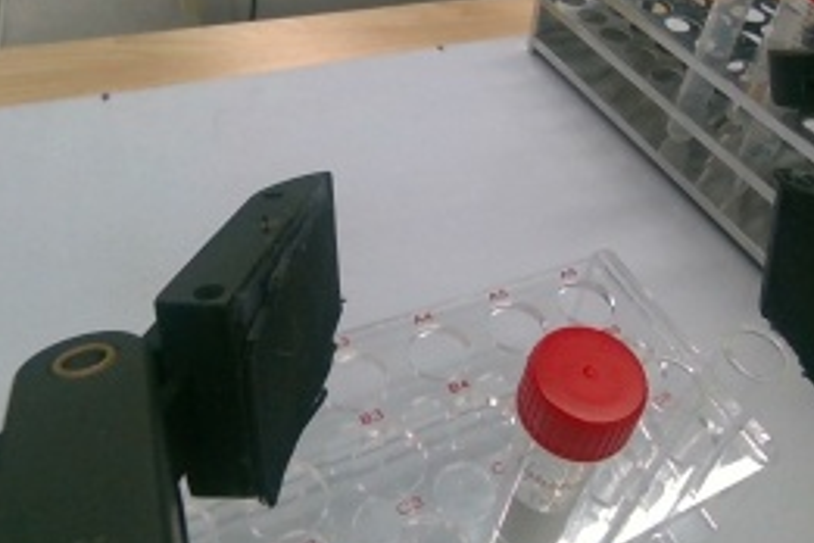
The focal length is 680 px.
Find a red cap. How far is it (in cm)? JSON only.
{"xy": [581, 397], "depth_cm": 10.9}
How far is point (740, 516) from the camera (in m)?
0.230
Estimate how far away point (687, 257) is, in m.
0.324
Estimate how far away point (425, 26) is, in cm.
50.1
